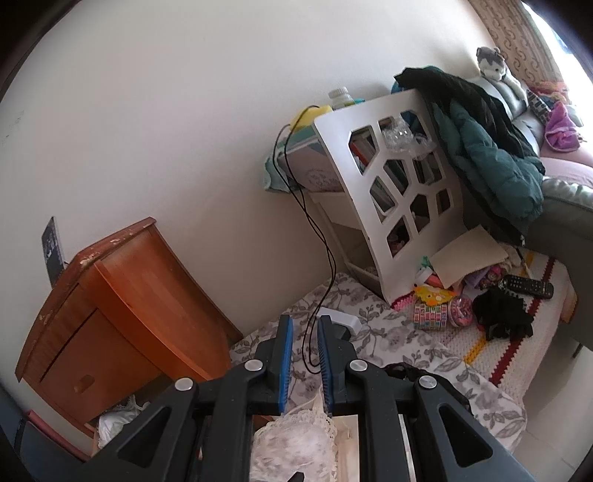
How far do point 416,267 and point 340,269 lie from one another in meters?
0.288

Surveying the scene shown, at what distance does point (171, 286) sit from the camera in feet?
1.603

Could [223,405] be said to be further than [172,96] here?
No

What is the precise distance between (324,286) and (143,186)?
0.638 m

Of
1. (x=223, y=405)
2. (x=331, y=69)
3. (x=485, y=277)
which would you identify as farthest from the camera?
(x=331, y=69)

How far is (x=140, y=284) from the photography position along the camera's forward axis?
33.4cm

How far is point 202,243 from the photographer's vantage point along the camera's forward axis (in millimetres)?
616

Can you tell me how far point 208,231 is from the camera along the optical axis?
0.613 metres

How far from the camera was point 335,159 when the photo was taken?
1.296ft

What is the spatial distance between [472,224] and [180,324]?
2.728 feet

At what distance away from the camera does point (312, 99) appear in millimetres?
592

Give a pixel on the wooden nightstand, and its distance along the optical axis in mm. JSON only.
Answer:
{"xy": [122, 297], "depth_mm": 246}

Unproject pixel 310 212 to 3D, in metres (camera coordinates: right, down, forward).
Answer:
(0.031, -0.150, 0.695)

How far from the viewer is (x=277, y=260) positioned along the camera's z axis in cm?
71.3

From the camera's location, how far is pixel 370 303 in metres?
0.585

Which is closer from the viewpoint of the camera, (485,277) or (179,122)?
(485,277)

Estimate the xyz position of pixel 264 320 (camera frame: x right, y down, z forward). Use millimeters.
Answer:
(-125, 206, 761)

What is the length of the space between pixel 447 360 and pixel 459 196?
476 mm
